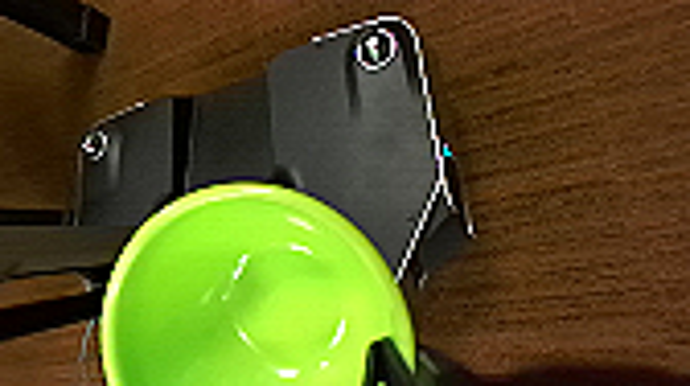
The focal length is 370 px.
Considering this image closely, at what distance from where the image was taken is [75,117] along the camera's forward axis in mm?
1083

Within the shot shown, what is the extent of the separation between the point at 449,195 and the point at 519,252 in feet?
0.984

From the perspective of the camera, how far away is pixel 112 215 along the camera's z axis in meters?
0.632

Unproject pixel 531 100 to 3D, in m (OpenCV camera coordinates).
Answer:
(0.328, -0.162, 0.649)

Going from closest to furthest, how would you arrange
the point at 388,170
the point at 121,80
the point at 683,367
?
1. the point at 388,170
2. the point at 683,367
3. the point at 121,80

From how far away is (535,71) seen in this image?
2.131 feet

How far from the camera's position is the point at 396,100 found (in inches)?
18.71

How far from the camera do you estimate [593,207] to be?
618mm

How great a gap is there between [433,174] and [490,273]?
1.062ft

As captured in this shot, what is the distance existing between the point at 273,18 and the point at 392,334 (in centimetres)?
83.2

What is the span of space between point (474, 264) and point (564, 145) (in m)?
0.258

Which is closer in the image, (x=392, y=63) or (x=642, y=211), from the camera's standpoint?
(x=392, y=63)

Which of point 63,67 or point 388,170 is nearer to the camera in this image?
point 388,170

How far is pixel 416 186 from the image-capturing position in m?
0.444

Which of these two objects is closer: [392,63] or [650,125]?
[392,63]

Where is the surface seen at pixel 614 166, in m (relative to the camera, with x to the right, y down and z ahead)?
(0.446, -0.044, 0.614)

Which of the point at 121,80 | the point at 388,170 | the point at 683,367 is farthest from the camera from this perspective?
the point at 121,80

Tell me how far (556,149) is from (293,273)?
2.038ft

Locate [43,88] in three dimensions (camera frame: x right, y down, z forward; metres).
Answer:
(-0.935, -0.326, 1.150)

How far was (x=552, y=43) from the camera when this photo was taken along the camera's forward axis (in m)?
0.648

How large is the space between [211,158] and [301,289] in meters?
0.509

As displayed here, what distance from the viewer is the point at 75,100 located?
1090 millimetres

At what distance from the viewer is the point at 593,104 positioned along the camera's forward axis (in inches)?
24.66
